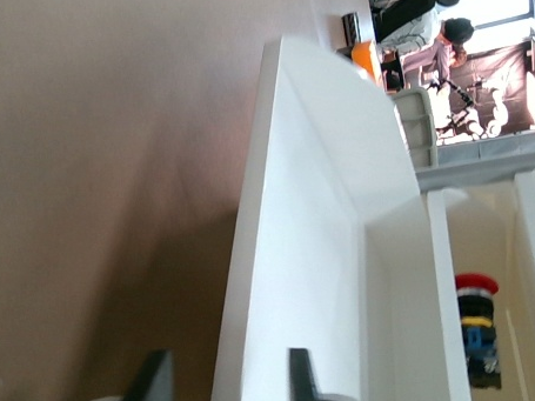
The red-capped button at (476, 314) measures 23 mm across.
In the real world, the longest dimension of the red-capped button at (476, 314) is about 81 mm.
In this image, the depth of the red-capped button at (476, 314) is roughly 328 mm.
